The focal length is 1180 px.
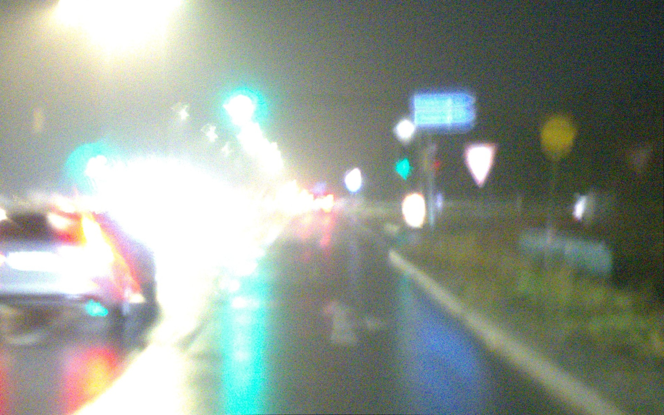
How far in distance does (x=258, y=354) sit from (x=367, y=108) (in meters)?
37.7

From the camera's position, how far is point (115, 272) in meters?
12.9

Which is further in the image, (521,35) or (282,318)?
(521,35)

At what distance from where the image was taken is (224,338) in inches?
495

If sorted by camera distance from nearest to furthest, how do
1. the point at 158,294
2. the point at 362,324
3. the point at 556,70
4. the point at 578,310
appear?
the point at 578,310
the point at 362,324
the point at 158,294
the point at 556,70

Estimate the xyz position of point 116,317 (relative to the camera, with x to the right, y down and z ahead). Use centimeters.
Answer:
(-227, 121, 1258)

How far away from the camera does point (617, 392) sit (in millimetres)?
8222

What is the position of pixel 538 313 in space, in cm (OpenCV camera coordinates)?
(223, 117, 1265)

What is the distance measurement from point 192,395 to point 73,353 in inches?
143

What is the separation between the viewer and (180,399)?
8.83m

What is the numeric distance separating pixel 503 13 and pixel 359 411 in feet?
135

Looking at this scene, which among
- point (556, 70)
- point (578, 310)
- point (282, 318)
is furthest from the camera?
point (556, 70)

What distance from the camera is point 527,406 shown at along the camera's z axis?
853 centimetres

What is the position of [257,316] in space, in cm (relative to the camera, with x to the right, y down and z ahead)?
(-90, 139, 1460)

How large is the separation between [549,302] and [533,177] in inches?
1369

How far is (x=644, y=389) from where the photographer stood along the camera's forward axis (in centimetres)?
802

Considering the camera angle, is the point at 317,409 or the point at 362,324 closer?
the point at 317,409

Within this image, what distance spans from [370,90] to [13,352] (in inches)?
1462

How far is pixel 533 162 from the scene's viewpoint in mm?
48564

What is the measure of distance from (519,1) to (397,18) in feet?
16.2

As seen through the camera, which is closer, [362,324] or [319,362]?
[319,362]

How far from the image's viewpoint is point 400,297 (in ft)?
160

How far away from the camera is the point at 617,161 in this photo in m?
42.8
